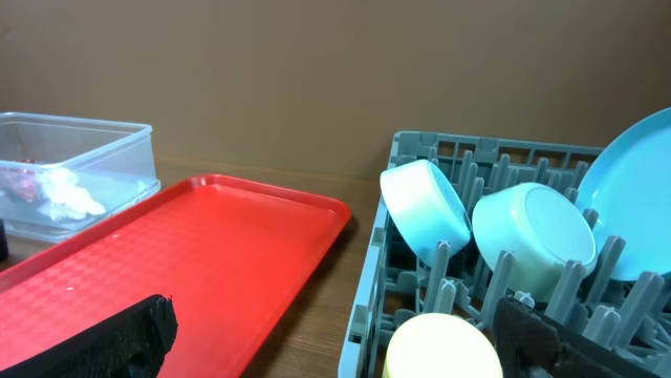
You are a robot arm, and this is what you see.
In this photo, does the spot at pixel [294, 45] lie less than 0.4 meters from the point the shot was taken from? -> No
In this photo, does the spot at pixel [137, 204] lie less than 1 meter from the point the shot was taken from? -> Yes
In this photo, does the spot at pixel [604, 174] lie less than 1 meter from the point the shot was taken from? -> Yes
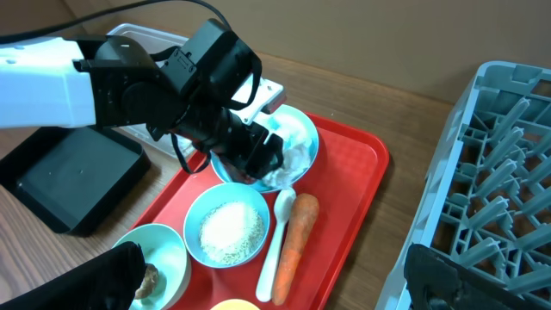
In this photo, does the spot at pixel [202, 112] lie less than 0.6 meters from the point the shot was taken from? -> Yes
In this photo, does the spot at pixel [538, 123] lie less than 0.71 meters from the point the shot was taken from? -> Yes
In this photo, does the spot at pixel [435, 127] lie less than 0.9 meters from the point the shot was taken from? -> Yes
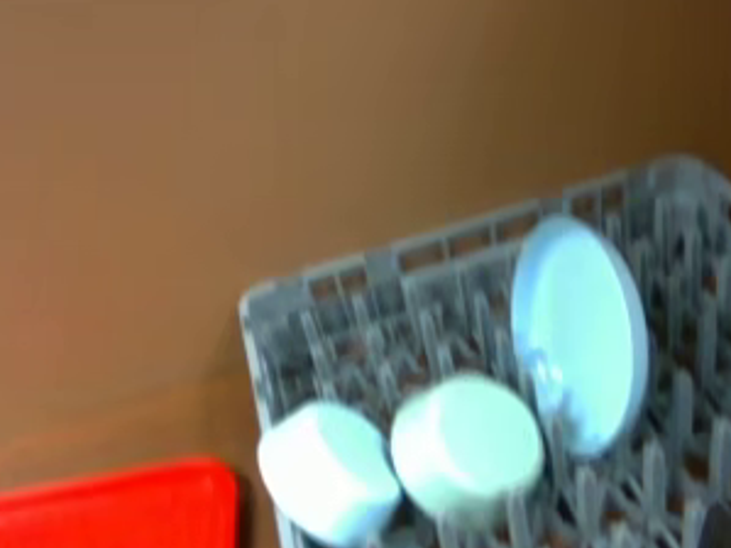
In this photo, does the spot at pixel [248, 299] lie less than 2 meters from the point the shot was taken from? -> Yes
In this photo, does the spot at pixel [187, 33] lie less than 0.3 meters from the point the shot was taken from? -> No
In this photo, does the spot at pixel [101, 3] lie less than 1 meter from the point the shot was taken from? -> Yes
